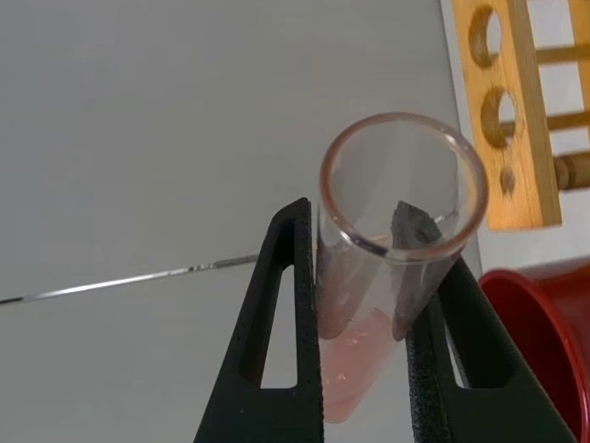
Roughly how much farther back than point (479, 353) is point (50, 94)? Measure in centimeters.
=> about 28.0 centimetres
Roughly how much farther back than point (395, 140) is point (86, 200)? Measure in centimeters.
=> about 28.7 centimetres
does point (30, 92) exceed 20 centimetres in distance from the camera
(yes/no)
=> yes
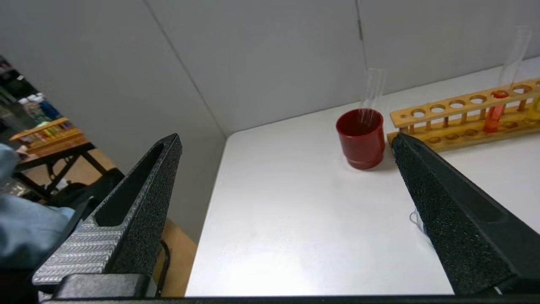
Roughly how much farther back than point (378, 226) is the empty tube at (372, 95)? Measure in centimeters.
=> about 22.2 centimetres
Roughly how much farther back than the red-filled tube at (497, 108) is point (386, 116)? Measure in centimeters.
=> about 16.9 centimetres
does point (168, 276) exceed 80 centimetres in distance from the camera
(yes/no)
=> yes
